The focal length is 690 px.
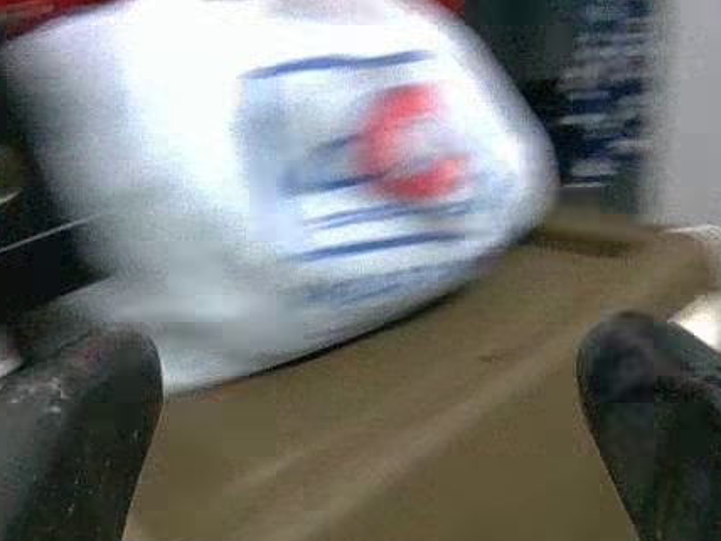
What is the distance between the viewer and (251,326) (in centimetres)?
35.8

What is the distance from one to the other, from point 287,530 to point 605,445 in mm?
192

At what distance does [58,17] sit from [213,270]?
7.16 inches

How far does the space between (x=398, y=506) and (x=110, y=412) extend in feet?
0.760

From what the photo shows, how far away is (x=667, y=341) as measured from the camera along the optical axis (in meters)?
0.087

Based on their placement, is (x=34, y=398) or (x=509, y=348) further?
(x=509, y=348)

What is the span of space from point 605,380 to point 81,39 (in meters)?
0.354

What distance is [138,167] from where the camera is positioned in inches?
13.46

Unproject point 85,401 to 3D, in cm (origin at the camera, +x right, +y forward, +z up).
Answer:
(-2.9, 6.9, -1.4)

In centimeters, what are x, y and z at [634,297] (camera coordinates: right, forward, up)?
(16.4, 41.7, -1.7)

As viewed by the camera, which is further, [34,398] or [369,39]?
[369,39]

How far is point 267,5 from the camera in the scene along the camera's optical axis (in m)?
0.382

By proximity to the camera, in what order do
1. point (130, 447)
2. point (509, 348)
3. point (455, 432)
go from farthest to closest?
point (509, 348)
point (455, 432)
point (130, 447)

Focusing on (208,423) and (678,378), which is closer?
(678,378)

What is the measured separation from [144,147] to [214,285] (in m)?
0.077

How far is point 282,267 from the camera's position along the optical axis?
0.362 meters

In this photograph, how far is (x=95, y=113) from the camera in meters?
0.350

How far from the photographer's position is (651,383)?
0.083 m

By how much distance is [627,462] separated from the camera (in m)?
0.089

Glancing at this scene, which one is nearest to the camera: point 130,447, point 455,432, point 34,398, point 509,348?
point 34,398

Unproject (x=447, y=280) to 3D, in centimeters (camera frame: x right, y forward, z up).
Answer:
(5.3, 42.5, -0.7)

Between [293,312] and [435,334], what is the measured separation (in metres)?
0.092

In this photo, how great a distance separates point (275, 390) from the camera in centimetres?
36.8
